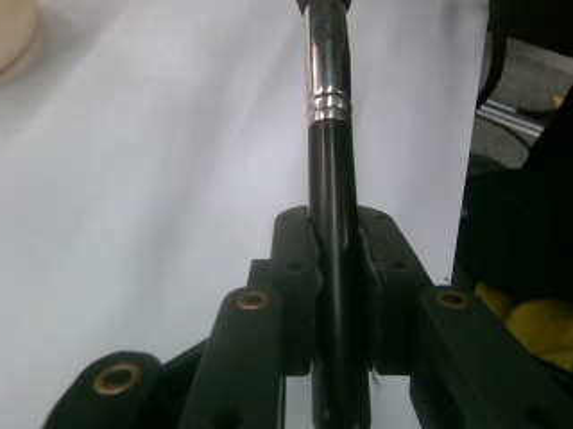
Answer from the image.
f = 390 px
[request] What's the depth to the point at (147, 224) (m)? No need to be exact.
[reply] Roughly 0.17 metres.
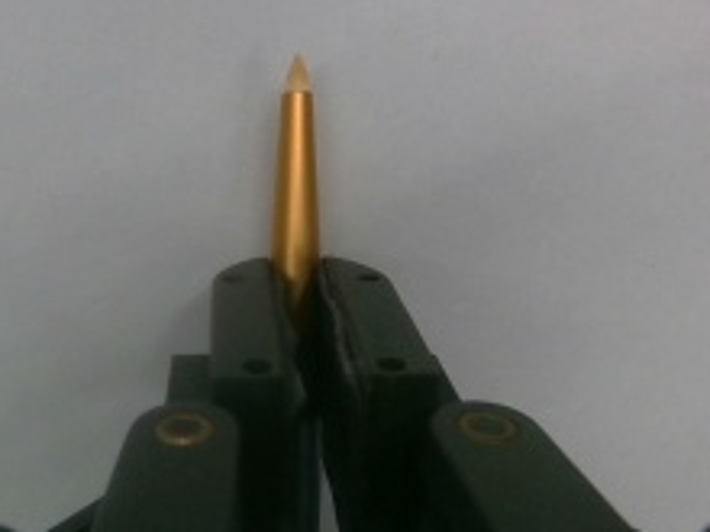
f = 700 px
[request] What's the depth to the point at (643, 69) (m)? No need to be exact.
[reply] Roughly 0.13 metres.
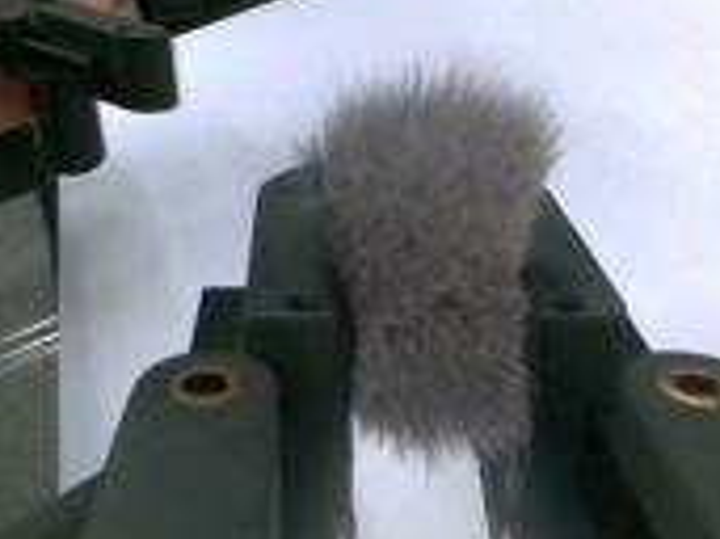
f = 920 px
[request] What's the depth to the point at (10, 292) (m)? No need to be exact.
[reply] Roughly 1.59 metres.
